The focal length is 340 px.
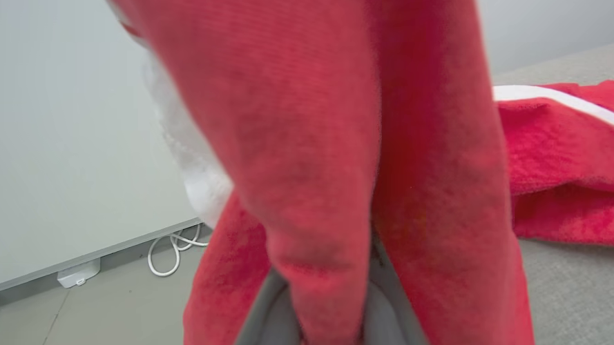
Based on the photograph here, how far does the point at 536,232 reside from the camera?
0.715ft

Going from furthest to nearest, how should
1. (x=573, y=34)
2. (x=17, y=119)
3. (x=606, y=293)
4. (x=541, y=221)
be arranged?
(x=573, y=34) > (x=17, y=119) > (x=541, y=221) > (x=606, y=293)

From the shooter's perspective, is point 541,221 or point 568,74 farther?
point 568,74

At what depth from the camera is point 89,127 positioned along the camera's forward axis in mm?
694

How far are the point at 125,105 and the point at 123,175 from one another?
0.158m

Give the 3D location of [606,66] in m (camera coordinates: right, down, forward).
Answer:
(0.386, -0.139, 0.405)

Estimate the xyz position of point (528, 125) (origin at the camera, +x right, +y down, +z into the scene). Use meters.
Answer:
(0.135, -0.029, 0.197)

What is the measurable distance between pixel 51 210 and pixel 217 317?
2.730 ft

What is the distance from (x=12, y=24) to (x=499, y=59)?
95.7cm

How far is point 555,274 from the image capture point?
200mm

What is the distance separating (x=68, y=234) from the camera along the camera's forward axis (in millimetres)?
796

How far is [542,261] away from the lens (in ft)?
0.686

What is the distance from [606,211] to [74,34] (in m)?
0.765

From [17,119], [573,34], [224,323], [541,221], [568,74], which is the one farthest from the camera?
[573,34]

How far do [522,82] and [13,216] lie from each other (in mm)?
989

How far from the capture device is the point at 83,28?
0.612m

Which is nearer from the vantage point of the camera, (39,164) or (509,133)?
(509,133)

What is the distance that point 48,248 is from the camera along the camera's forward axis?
0.802 meters

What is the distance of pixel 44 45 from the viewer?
61.2cm

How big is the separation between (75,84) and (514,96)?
0.718 meters

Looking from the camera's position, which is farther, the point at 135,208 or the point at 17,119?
the point at 135,208

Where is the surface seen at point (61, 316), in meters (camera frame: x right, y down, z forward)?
(-0.573, 0.335, 0.789)

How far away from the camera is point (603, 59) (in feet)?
1.407
